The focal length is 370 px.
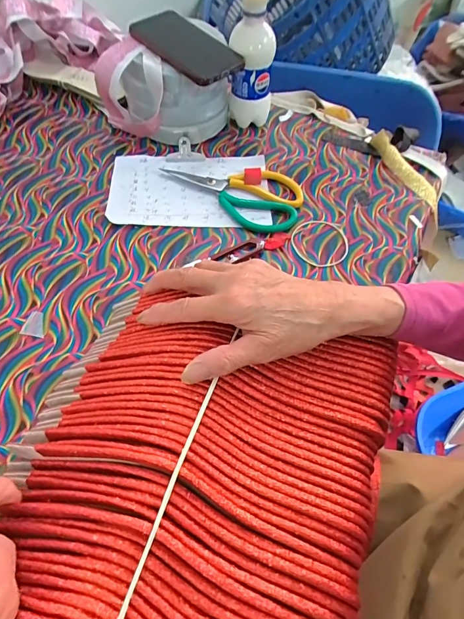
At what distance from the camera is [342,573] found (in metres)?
0.245

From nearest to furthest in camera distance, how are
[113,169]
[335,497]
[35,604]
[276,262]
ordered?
[35,604], [335,497], [276,262], [113,169]

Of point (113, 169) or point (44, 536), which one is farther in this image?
point (113, 169)

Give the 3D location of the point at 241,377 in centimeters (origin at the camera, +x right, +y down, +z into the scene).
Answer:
(0.8, 5.4, 29.3)

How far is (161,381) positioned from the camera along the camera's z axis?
11.23 inches

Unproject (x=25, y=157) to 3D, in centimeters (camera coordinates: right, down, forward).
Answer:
(-28.9, -21.4, 51.7)

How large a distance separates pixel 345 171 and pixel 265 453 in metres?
0.426

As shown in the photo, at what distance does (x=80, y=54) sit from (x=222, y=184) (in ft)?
1.288

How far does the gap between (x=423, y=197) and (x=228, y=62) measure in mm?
333

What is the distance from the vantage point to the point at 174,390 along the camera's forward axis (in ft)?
0.922

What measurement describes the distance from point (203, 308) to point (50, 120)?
46.8 cm

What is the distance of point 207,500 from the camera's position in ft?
0.828

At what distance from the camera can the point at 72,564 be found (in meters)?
0.228

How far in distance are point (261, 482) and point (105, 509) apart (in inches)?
4.15

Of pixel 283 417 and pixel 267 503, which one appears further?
pixel 283 417

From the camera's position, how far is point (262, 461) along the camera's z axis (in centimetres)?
27.0

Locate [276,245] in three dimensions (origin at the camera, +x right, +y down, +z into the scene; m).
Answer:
(0.055, -0.079, 0.453)

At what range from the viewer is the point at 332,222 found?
0.480 m

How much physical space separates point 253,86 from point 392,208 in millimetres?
261

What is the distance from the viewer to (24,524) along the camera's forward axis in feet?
0.792

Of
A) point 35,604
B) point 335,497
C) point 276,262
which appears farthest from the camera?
point 276,262

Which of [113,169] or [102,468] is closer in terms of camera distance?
[102,468]

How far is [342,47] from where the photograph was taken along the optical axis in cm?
99.4
